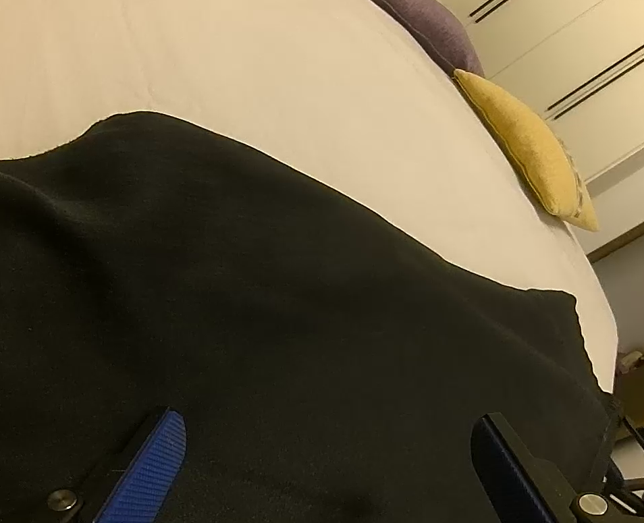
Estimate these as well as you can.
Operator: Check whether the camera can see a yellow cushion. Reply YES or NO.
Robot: YES
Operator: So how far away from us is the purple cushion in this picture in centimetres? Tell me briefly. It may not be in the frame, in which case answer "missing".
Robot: 83.1 centimetres.
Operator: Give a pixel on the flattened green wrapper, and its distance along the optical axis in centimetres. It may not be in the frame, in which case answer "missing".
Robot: missing
